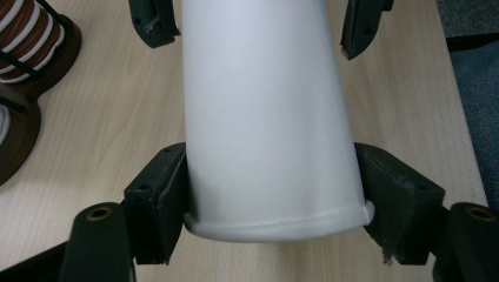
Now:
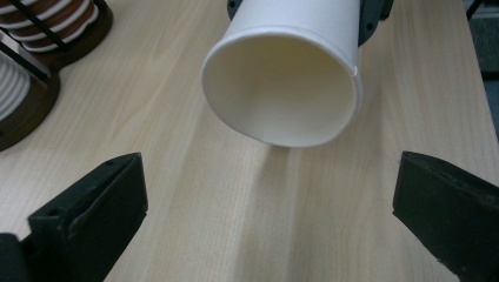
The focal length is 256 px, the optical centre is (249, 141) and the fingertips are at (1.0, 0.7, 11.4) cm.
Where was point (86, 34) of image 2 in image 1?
[56, 58]
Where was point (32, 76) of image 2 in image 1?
[11, 110]
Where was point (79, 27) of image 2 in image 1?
[48, 52]
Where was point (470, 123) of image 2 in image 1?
[441, 111]
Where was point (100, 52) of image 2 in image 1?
[74, 73]
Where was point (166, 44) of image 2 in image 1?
[138, 57]
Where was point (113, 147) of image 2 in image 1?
[101, 172]
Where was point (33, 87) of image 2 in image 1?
[14, 120]
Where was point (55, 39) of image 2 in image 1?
[26, 69]
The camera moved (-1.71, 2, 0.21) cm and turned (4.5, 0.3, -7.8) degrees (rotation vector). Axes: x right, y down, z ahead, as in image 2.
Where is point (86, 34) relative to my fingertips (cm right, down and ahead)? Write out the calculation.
Match in image 1: (56, 58)
Lens distortion: small
With the camera's turn undone = (56, 58) rotated by (-4.5, -0.3, 7.8) degrees = (70, 55)
Shift in y = 55 - 34 = 21 px
Pixels from centre = 55 - 141 = -86 px
Depth = (focal length * move down - pixels from centre * move ahead) / shift = (256 * 2 - (-86) * 0.21) / 21 = (512 - (-18.06)) / 21 = 530.06 / 21 = 25.2 cm
Right of the camera ~ -16.2 cm
Down from the camera ~ -10.6 cm
Offset = (right, down, depth) - fingertips = (-16.2, -10.6, 25.2) - (1.0, 0.7, 11.4) = (-17.2, -11.3, 13.8) cm
Between the fingers? no
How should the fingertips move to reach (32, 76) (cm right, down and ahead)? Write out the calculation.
Match in image 1: (11, 110)
Lens distortion: small
With the camera's turn undone = (11, 110) rotated by (-4.5, -0.3, 7.8) degrees = (16, 98)
Shift in y = 98 - 76 = 22 px
Pixels from centre = 98 - 141 = -43 px
Depth = (focal length * move down - pixels from centre * move ahead) / shift = (256 * 2 - (-43) * 0.21) / 22 = (512 - (-9.03)) / 22 = 521.03 / 22 = 23.7 cm
Right of the camera ~ -20.3 cm
Down from the camera ~ -6.0 cm
Offset = (right, down, depth) - fingertips = (-20.3, -6.0, 23.7) - (1.0, 0.7, 11.4) = (-21.3, -6.7, 12.3) cm
Between the fingers? no
